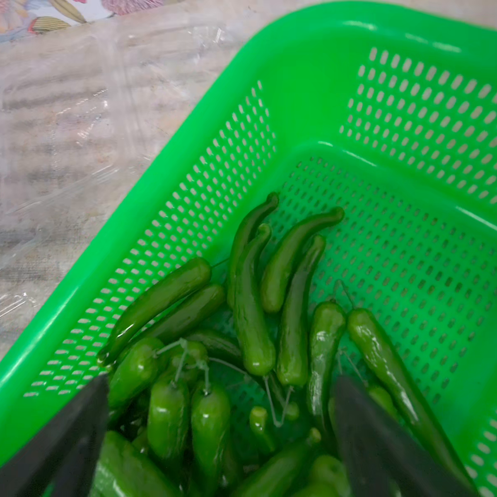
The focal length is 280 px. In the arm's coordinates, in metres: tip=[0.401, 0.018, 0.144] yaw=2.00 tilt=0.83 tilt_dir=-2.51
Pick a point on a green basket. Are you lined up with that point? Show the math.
Green basket: at (446, 126)
Going straight down, the gripper lands at: (251, 374)
Gap right in the picture ≈ 0.136 m
Gap up in the picture ≈ 0.144 m
Picture right, in the arm's axes = (cos(yaw), sin(yaw)) = (cos(2.00), sin(2.00)) = (-0.416, 0.909)
Picture up, in the arm's axes = (-sin(yaw), cos(yaw)) = (-0.909, -0.416)
Move = gap right · picture right + gap up · picture up = 0.136 · (-0.416, 0.909) + 0.144 · (-0.909, -0.416) = (-0.187, 0.064) m
New position = tip + move = (0.401, 0.018) + (-0.187, 0.064) = (0.214, 0.082) m
Distance to move = √((-0.187)² + 0.064²) = 0.198 m
Lined up (within 0.02 m)? 0.198 ≥ 0.02, so no
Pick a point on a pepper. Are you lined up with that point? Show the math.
Pepper: at (278, 271)
Going straight down, the gripper lands at: (251, 374)
Gap right in the picture ≈ 0.020 m
Gap up in the picture ≈ 0.062 m
Picture right, in the arm's axes = (cos(yaw), sin(yaw)) = (cos(2.00), sin(2.00)) = (-0.416, 0.909)
Picture up, in the arm's axes = (-sin(yaw), cos(yaw)) = (-0.909, -0.416)
Move = gap right · picture right + gap up · picture up = 0.020 · (-0.416, 0.909) + 0.062 · (-0.909, -0.416) = (-0.065, -0.008) m
New position = tip + move = (0.401, 0.018) + (-0.065, -0.008) = (0.336, 0.010) m
Distance to move = √((-0.065)² + (-0.008)²) = 0.065 m
Lined up (within 0.02 m)? 0.065 ≥ 0.02, so no
